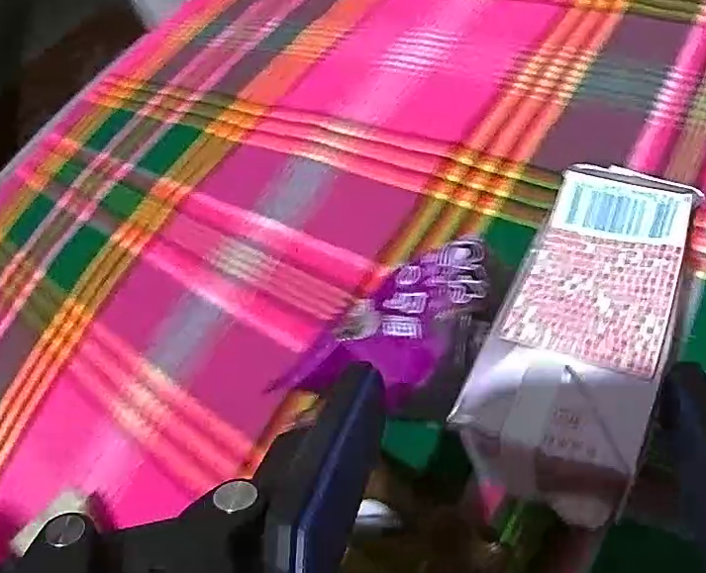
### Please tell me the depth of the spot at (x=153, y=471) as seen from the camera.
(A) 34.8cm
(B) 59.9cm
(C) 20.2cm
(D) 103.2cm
(C) 20.2cm

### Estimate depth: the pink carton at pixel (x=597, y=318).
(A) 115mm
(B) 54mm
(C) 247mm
(A) 115mm

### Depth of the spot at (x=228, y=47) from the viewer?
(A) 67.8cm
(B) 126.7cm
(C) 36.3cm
(C) 36.3cm

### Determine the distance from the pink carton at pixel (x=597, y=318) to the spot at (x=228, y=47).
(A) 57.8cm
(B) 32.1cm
(B) 32.1cm

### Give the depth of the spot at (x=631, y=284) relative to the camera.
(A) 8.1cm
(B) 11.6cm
(B) 11.6cm

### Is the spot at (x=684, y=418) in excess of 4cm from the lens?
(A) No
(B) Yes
(B) Yes

